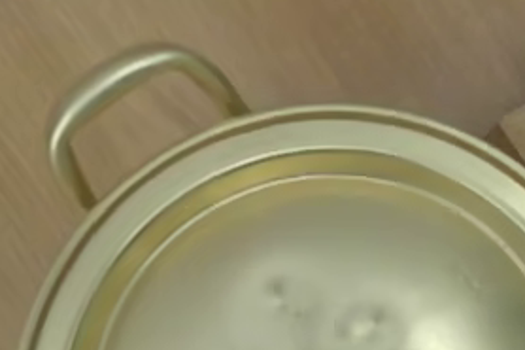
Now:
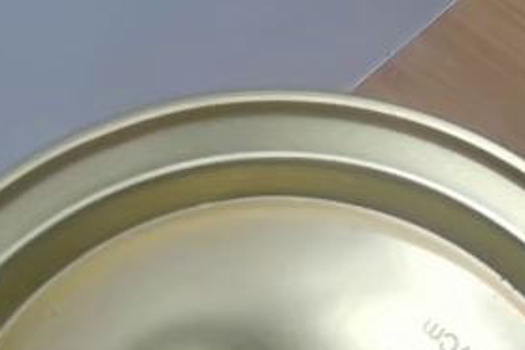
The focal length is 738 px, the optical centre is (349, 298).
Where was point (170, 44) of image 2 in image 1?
out of view
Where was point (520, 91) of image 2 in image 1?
out of view
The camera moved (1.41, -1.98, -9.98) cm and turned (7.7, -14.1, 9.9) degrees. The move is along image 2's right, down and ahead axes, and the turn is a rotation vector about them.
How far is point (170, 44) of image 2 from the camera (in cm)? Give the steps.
Match in image 1: out of view, so can't triangulate
Estimated depth ≈ 42.0 cm
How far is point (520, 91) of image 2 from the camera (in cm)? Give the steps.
Match in image 1: out of view, so can't triangulate
Estimated depth ≈ 40.1 cm
